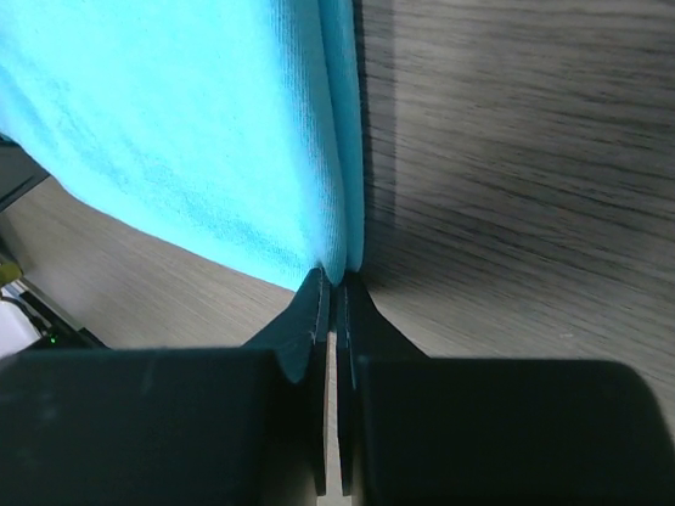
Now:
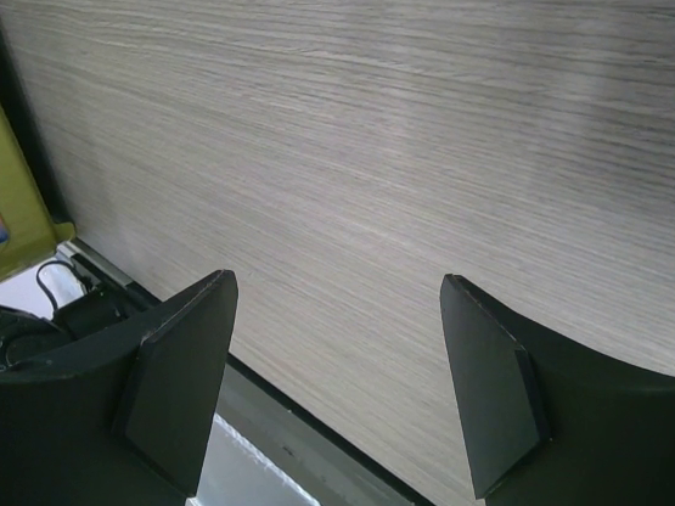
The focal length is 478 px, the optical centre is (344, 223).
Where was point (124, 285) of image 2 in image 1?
[77, 329]
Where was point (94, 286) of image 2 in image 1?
[45, 330]
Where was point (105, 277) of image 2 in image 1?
[56, 321]
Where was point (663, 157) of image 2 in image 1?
out of view
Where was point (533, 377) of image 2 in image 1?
on the gripper
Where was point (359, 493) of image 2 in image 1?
out of view
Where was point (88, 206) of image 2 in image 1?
[23, 249]
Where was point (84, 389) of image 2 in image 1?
on the gripper
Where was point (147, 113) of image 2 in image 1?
hidden
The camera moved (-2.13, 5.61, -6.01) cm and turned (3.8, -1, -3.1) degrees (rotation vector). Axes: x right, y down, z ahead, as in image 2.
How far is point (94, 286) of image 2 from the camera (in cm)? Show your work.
Match in image 1: (45, 330)
Lens distortion: small
Without the rotation = (45, 330) rotated by (-3.8, 1, 3.1) degrees = (46, 346)
Disparity in y = 346 − 286 = 60 px
Pixels from centre = 346 − 223 = 123 px
Depth = (focal length × move down − pixels from centre × move ahead) ÷ disparity = (478 × 5.61 − 123 × (-6.01)) ÷ 60 = (2681.58 − (-739.23)) ÷ 60 = 3420.81 ÷ 60 = 57.0 cm
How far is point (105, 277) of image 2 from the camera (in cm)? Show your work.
Match in image 1: (56, 321)
Lens distortion: small
Without the rotation = (56, 321) rotated by (-3.8, 1, 3.1) degrees = (57, 338)
Disparity in y = 338 − 277 = 61 px
Pixels from centre = 338 − 223 = 115 px
Depth = (focal length × move down − pixels from centre × move ahead) ÷ disparity = (478 × 5.61 − 115 × (-6.01)) ÷ 61 = (2681.58 − (-691.15)) ÷ 61 = 3372.73 ÷ 61 = 55.3 cm
